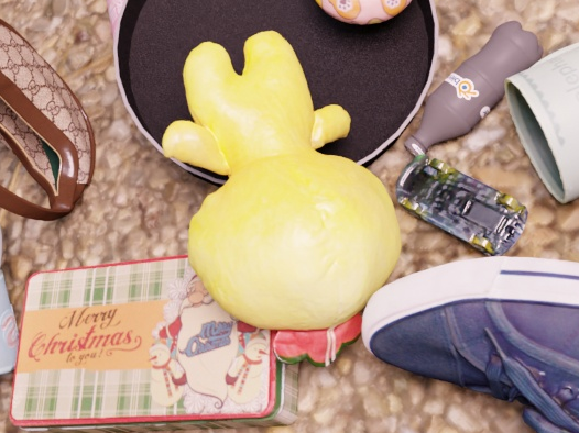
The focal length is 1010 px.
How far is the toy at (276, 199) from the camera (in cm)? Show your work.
Edges: (199, 45), (343, 343)
True size ≈ 20.2 cm
Size in the image = sqrt((343 - 199)^2 + (343 - 45)^2) = 331 px
Depth = focal length * true size / size in the image = 1010 * 20.2 / 331 = 61.6 cm
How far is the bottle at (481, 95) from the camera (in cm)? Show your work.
Edges: (531, 32), (410, 152)
True size ≈ 11.3 cm
Size in the image = sqrt((531 - 410)^2 + (152 - 32)^2) = 170 px
Depth = focal length * true size / size in the image = 1010 * 11.3 / 170 = 67.1 cm
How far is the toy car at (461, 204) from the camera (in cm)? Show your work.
Edges: (399, 175), (519, 236)
True size ≈ 8.6 cm
Size in the image = sqrt((519 - 399)^2 + (236 - 175)^2) = 135 px
Depth = focal length * true size / size in the image = 1010 * 8.6 / 135 = 64.3 cm
